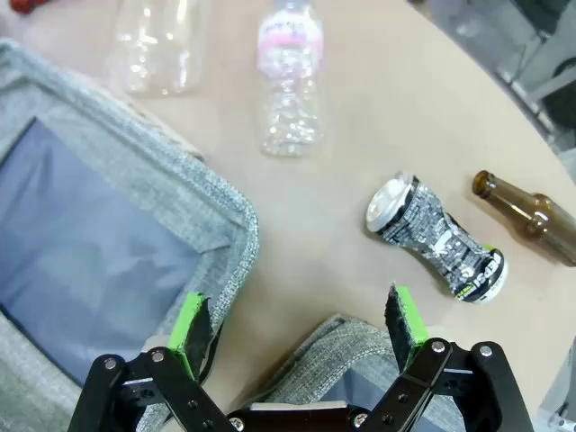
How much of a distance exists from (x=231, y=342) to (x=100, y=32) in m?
0.328

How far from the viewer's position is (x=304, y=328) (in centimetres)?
26.3

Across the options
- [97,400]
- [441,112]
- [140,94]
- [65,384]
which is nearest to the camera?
[97,400]

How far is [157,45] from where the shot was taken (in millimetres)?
267

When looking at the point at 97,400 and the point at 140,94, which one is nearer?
the point at 97,400

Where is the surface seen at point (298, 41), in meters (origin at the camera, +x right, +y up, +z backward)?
(0.009, 0.164, -0.268)

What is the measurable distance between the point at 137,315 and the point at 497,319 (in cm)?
35.3

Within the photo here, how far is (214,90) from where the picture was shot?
272 mm

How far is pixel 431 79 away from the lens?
0.310 meters

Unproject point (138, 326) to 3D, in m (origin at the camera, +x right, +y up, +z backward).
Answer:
(-0.121, -0.084, -0.238)

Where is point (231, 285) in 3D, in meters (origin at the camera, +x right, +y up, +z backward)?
(-0.029, -0.032, -0.164)

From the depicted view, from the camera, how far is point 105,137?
226 millimetres

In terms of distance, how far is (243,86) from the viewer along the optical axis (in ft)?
0.905

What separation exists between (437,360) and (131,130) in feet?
0.666

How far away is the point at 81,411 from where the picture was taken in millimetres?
66

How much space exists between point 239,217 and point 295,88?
16.2 centimetres

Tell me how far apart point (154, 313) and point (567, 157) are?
1994mm

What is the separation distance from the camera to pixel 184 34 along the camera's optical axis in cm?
27.3

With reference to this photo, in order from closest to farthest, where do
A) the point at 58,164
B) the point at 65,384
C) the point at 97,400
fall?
the point at 97,400 < the point at 65,384 < the point at 58,164

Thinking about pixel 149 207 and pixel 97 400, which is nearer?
pixel 97 400

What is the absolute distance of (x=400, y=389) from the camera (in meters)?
0.080

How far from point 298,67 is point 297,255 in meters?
0.167

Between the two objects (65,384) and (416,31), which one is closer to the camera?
(65,384)
